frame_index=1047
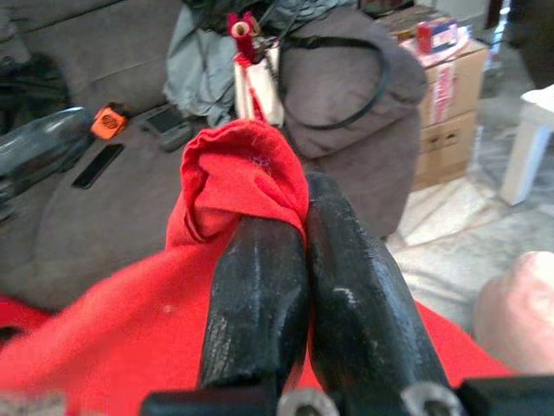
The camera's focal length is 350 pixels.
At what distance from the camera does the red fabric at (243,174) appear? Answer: Roughly 7.1 centimetres
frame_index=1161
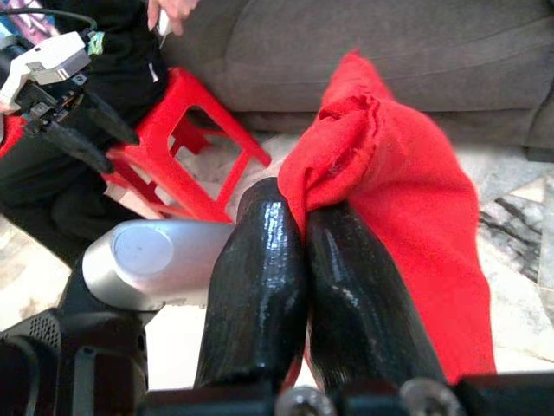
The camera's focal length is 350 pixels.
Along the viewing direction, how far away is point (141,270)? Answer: Roughly 32.2 centimetres
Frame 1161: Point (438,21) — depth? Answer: Roughly 66.0 centimetres
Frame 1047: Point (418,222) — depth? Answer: Roughly 109.4 centimetres
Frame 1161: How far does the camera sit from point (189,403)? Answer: Roughly 5.3 centimetres
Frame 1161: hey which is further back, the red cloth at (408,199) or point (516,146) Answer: Point (516,146)
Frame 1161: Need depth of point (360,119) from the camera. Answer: Roughly 7.5 centimetres
